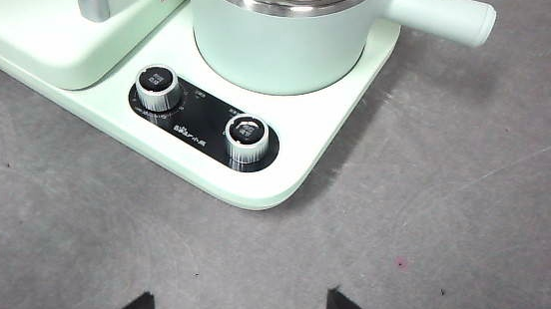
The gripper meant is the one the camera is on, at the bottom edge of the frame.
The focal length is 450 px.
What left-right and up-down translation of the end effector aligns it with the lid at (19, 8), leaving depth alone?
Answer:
I'd say 177 mm to the left and 83 mm up.
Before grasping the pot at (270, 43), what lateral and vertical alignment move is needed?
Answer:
Jog 21 mm to the right and 59 mm up.
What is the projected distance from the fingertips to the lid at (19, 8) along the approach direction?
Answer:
Looks like 291 mm.
